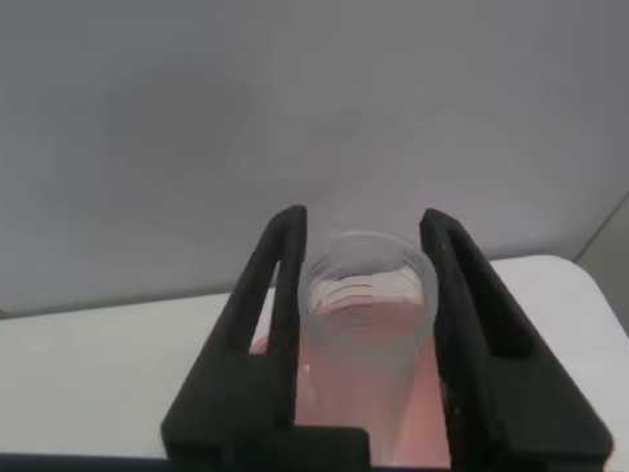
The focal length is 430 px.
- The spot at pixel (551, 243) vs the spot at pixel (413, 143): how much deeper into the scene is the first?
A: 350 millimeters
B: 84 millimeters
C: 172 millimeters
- B
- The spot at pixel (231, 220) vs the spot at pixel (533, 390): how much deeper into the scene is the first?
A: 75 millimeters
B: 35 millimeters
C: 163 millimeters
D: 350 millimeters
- C
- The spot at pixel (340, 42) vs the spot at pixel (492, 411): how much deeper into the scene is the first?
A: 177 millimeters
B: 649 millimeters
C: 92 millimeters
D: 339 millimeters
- C
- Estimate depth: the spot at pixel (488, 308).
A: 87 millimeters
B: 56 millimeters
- A
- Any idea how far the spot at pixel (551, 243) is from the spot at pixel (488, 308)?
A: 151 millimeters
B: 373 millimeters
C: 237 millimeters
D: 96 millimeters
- C
